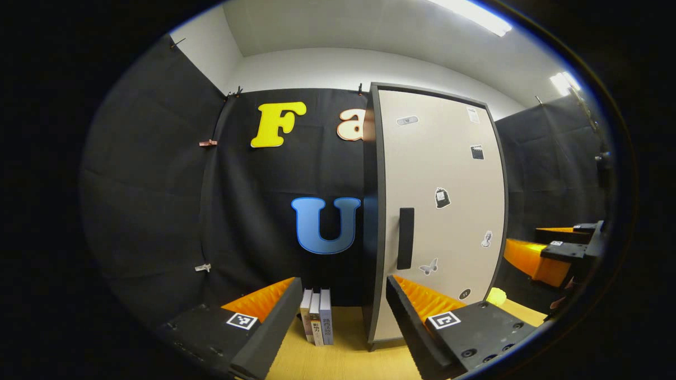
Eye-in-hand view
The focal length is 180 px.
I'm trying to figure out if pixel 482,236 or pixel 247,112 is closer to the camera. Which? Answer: Pixel 482,236.
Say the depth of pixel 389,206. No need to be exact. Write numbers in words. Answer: Thirty-six centimetres.
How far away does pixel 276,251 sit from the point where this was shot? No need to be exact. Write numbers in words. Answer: Seventy-nine centimetres.
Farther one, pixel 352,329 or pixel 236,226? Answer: Pixel 236,226.
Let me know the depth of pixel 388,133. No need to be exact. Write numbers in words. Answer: Thirty-eight centimetres.
